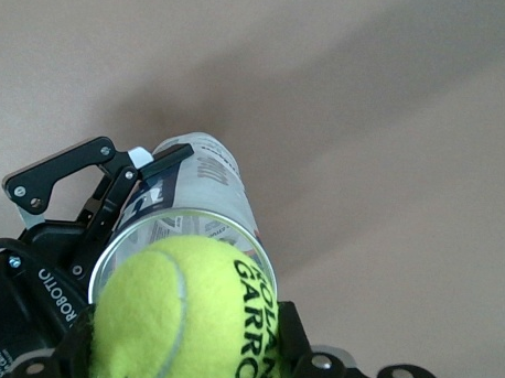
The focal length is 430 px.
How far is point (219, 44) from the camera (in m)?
0.36
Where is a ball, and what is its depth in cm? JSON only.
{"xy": [187, 327], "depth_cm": 11.9}
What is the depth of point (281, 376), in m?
0.13
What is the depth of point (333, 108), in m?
0.37
